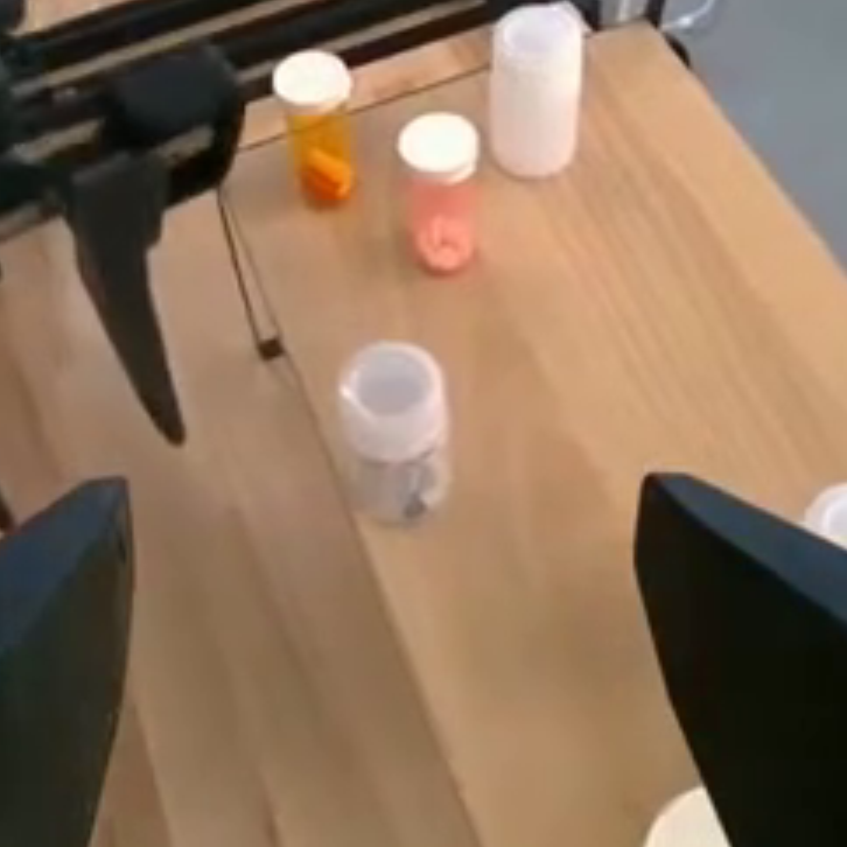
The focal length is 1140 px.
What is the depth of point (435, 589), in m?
0.357
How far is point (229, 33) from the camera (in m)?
0.708
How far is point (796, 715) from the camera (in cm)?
7.9
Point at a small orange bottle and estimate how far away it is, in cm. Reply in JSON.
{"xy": [309, 78], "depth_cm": 41.6}
